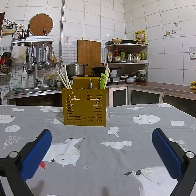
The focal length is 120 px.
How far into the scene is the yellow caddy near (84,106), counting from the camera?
41.1 centimetres
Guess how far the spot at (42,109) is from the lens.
55.8 centimetres
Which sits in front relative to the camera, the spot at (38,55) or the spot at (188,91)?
The spot at (188,91)
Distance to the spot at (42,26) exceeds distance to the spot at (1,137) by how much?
113.1 centimetres
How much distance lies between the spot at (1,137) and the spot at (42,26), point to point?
168.3 centimetres
